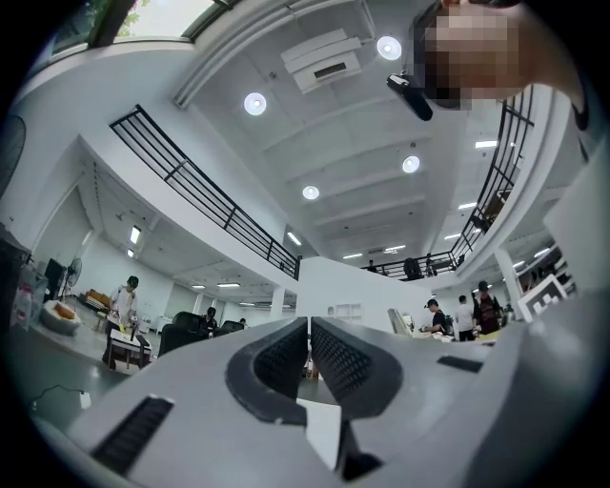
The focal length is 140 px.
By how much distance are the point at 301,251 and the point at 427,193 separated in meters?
6.67

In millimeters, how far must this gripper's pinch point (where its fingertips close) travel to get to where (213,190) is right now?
3570

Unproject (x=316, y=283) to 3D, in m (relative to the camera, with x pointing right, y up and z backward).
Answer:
(0.356, -1.281, -4.493)

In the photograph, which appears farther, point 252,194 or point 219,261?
point 252,194

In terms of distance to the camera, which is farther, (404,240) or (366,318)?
(404,240)

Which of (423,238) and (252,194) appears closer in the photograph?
(252,194)

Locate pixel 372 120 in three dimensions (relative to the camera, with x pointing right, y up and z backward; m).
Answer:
(1.950, 3.630, -3.214)

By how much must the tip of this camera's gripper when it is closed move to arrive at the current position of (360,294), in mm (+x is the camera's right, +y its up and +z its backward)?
(1510, -1340, -3588)

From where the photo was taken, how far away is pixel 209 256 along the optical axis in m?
3.24

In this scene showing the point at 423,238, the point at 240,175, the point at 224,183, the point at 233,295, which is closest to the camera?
the point at 224,183

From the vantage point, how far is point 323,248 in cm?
786.9

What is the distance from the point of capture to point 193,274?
4243 millimetres

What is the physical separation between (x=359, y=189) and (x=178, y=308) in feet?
30.77

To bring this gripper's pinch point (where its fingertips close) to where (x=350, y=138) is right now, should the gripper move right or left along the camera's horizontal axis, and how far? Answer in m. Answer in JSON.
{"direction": "right", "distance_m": 1.379}

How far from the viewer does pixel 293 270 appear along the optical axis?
5326 mm

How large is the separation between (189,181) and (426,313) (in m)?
6.09

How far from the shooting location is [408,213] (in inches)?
230.28

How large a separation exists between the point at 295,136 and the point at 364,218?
4534 millimetres

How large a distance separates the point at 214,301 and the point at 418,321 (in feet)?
27.69

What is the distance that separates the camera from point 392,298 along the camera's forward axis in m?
3.28

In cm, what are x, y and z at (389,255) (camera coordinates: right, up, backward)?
(549.4, -80.2, -863.7)

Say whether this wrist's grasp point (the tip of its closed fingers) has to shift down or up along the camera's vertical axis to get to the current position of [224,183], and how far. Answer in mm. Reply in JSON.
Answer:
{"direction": "up", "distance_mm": 1539}

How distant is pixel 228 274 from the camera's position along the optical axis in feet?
13.41

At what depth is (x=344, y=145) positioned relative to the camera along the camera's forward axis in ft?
13.07

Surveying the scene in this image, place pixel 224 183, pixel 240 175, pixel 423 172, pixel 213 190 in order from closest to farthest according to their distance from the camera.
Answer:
1. pixel 213 190
2. pixel 224 183
3. pixel 240 175
4. pixel 423 172

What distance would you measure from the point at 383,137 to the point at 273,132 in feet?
11.36

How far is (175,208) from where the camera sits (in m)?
1.84
